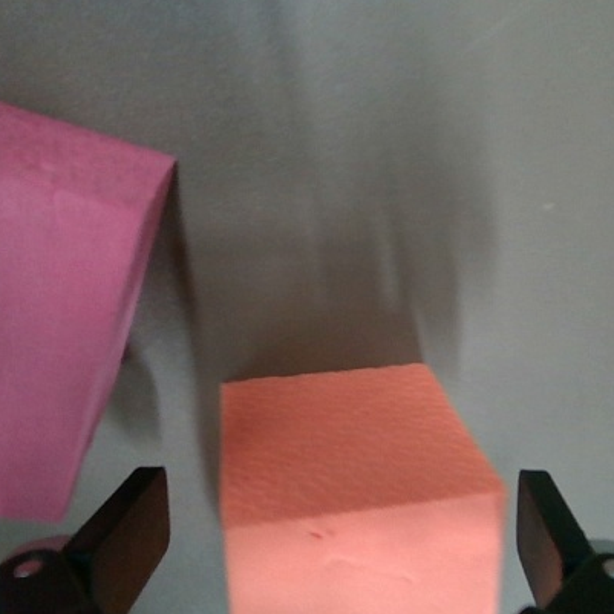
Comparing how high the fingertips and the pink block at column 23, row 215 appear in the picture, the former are lower.
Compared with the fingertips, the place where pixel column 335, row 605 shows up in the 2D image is lower.
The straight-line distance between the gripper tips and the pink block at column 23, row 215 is 11.3 cm.
